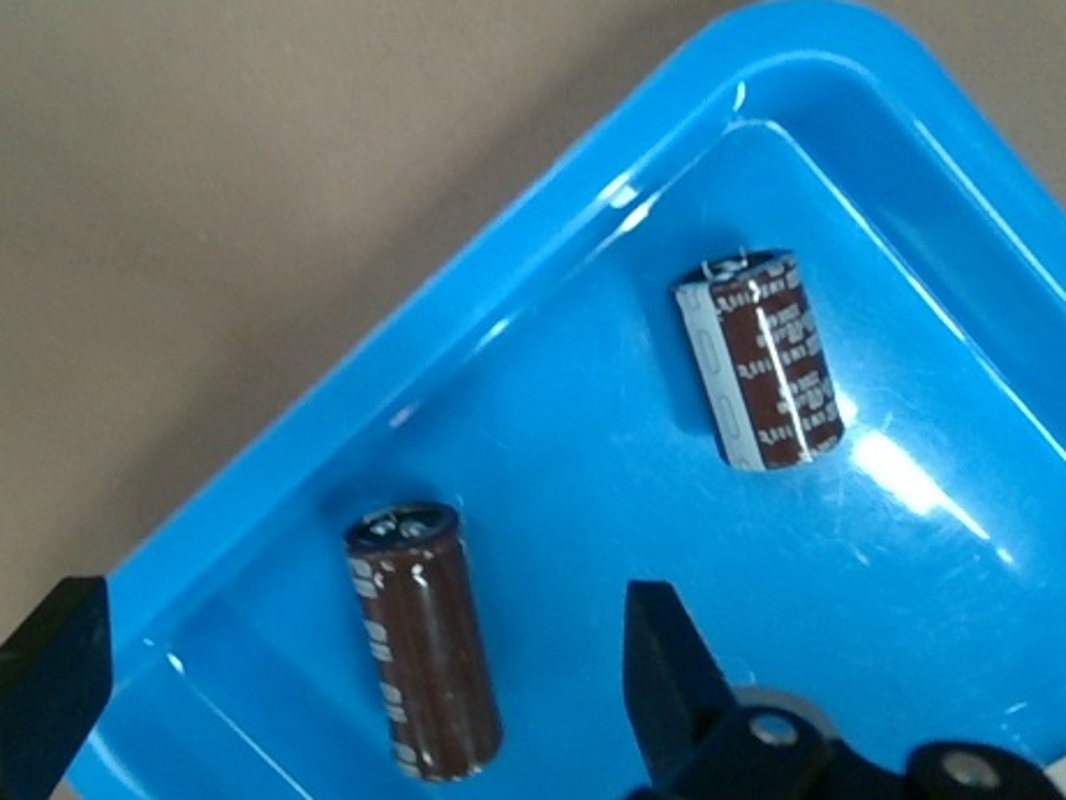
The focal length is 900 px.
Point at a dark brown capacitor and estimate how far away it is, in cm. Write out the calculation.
Pixel: (408, 565)
Opposite edges: (397, 508), (451, 778)
Size in pixels = sqrt((451 - 397)^2 + (778 - 508)^2) = 275 px
Real size ≈ 6.6 cm
Depth = focal length * real size / size in pixels = 900 * 6.6 / 275 = 21.6 cm
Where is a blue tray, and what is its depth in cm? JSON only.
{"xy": [942, 581], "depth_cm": 23.6}
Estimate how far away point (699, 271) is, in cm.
22.0
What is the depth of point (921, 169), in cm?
20.1
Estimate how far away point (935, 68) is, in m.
0.19
